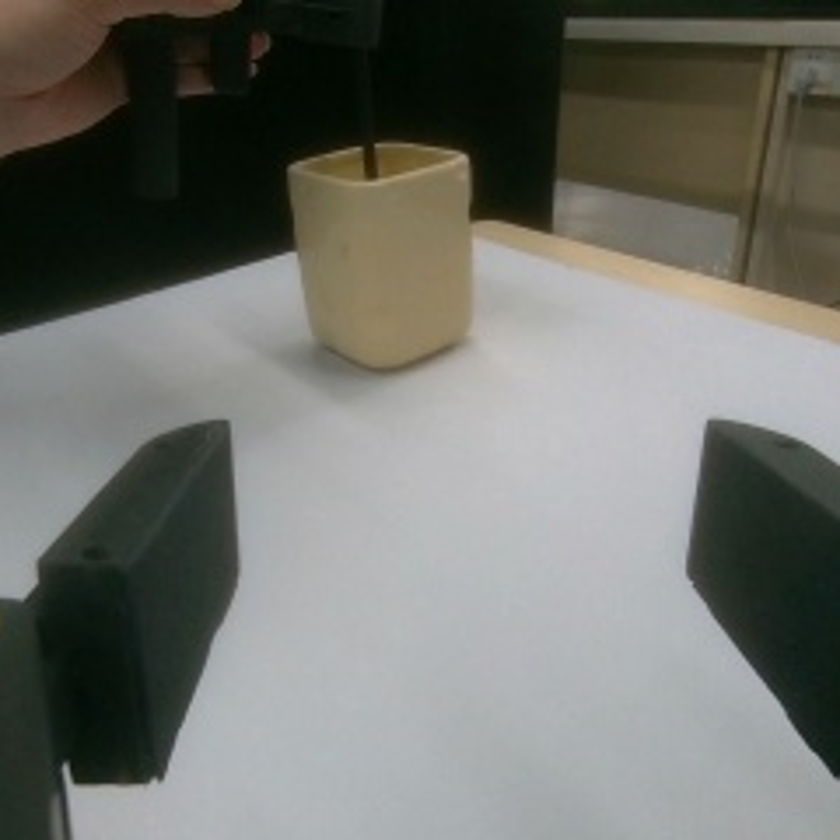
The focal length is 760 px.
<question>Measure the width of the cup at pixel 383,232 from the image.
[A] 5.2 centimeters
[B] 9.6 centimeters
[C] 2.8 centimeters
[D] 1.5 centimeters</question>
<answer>[B] 9.6 centimeters</answer>
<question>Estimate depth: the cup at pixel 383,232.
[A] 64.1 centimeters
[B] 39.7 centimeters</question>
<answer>[B] 39.7 centimeters</answer>
